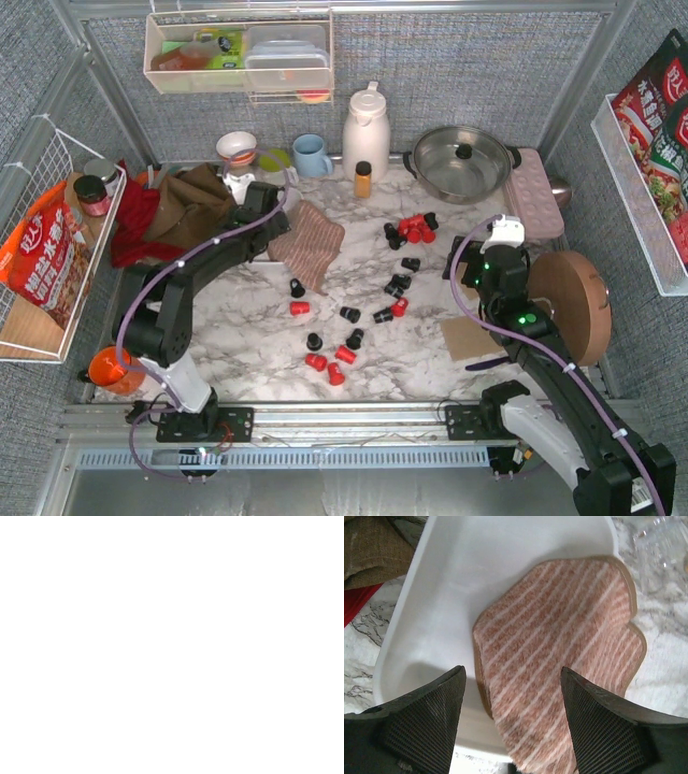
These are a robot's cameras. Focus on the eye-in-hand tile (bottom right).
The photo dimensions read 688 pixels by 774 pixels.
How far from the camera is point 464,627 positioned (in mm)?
233

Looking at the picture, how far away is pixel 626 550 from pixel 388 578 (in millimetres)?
276

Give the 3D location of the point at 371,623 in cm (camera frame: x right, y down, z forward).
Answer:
(-14.7, -2.1, 21.7)

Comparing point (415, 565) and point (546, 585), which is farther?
point (546, 585)

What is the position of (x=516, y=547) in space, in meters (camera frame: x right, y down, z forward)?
(0.001, -0.109, 0.241)

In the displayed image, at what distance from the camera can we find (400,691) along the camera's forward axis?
183mm

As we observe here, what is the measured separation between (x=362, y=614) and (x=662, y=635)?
0.354 m

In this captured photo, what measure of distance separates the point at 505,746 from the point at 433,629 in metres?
0.135

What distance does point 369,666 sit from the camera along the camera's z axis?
217 mm

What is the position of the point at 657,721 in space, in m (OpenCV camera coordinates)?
(0.038, 0.021, 0.058)

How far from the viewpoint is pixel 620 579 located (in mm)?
197

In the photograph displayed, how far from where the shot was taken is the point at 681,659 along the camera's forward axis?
0.290m

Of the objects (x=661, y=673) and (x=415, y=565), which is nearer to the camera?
(x=415, y=565)

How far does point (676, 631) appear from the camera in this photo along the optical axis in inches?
11.34

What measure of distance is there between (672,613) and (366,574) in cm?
35.6

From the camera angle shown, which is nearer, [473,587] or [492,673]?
[492,673]

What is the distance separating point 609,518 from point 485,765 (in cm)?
27.9

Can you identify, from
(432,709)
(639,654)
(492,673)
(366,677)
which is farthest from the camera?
(639,654)

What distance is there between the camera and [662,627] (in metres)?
0.284

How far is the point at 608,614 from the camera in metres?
0.195

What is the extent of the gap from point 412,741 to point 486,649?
126 mm

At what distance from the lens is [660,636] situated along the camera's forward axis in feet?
0.930

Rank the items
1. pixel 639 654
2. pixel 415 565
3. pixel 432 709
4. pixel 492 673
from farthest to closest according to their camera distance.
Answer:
1. pixel 639 654
2. pixel 492 673
3. pixel 415 565
4. pixel 432 709
